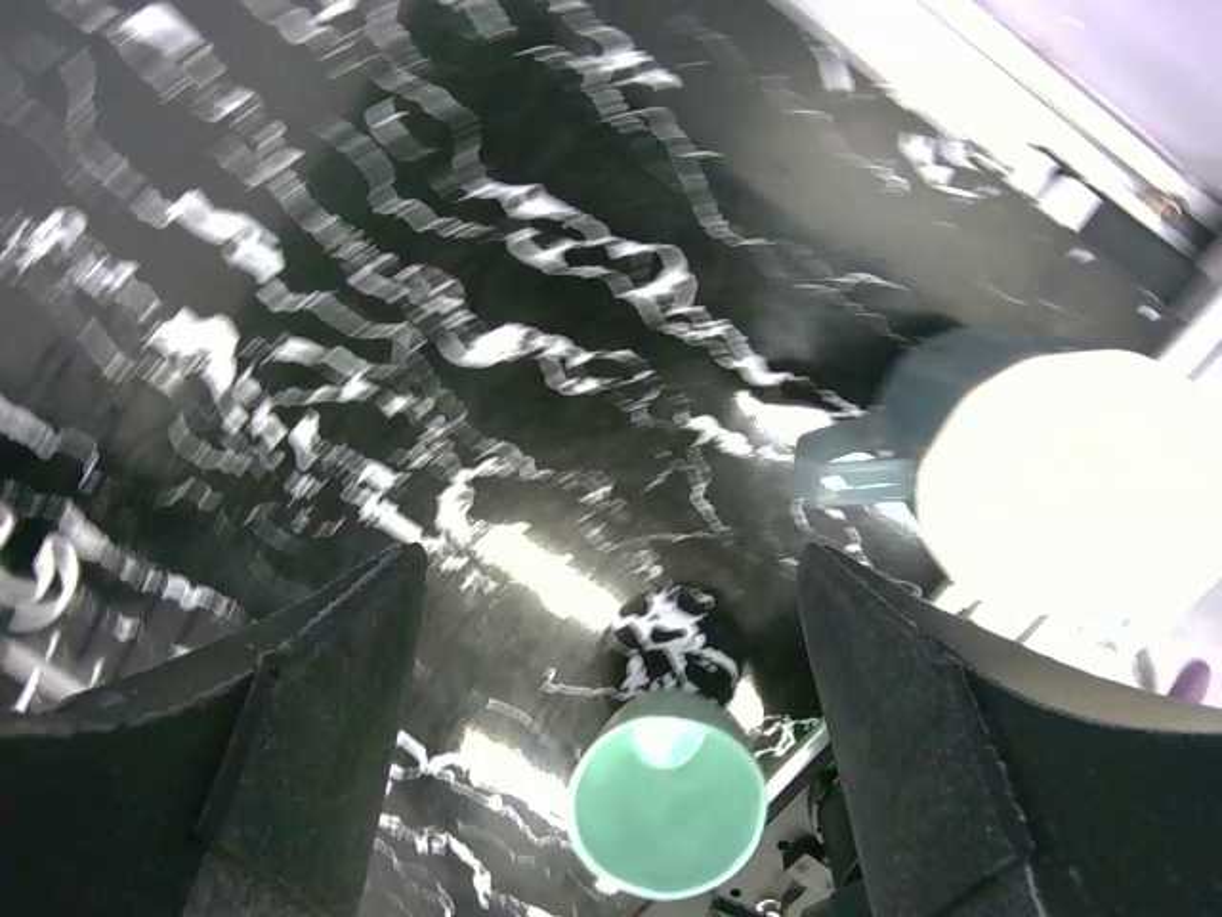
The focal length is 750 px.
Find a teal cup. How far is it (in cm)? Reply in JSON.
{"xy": [669, 797], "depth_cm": 37.0}
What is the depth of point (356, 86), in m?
0.309
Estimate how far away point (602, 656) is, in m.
0.373
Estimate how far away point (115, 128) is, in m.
0.321
